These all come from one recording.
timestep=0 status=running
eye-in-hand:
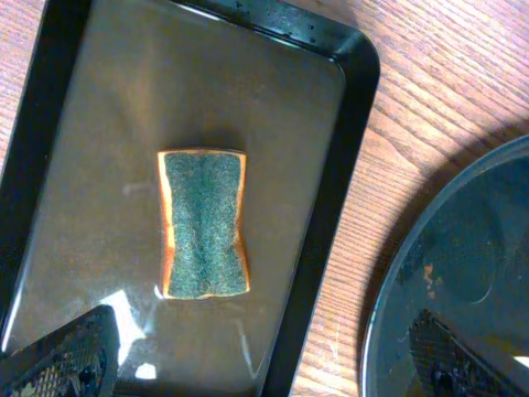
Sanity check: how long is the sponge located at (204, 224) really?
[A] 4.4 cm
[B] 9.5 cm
[B]
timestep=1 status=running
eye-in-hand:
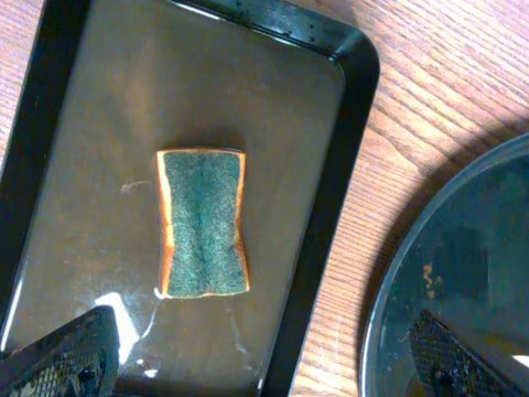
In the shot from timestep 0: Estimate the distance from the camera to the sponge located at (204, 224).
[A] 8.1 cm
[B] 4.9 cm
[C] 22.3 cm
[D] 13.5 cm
[C]
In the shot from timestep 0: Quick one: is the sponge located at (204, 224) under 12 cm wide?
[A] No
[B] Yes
[B]
